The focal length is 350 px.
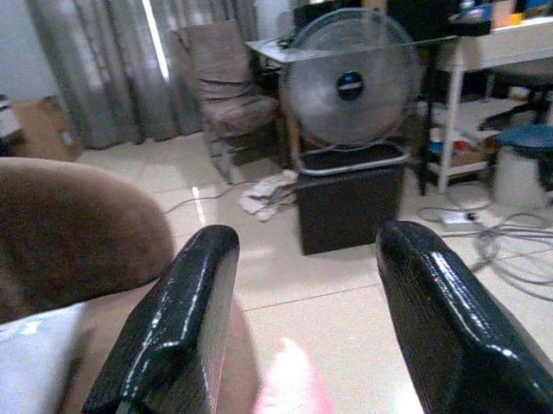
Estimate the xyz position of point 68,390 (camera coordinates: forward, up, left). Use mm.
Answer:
(555, -289, 330)

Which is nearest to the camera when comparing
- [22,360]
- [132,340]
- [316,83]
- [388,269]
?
[132,340]

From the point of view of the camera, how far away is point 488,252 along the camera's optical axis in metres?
1.221

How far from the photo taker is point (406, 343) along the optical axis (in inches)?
3.25

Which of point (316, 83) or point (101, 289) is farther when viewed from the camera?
point (316, 83)

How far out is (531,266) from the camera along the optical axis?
3.732ft

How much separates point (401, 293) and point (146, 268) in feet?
2.526

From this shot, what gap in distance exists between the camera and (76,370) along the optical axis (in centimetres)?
58.8

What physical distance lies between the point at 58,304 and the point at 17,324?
0.216 meters

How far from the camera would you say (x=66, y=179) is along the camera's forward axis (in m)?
0.724

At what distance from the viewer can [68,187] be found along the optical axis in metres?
0.718

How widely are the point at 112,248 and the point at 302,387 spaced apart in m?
0.466

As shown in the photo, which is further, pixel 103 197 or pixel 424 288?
pixel 103 197

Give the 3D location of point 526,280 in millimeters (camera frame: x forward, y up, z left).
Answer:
(1094, -231, -763)

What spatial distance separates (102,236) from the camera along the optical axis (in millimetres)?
729

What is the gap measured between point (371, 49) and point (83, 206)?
36.19 inches

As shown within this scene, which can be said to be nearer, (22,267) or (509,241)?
(22,267)

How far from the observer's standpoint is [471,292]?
6.5 cm

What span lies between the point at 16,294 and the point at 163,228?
0.998 feet

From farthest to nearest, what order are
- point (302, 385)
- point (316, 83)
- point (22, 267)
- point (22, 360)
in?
1. point (316, 83)
2. point (22, 267)
3. point (302, 385)
4. point (22, 360)

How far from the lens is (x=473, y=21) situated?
3.944 feet

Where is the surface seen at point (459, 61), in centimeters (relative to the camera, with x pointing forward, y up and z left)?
(131.3, 53.6, -66.6)

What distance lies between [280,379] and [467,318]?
595 millimetres
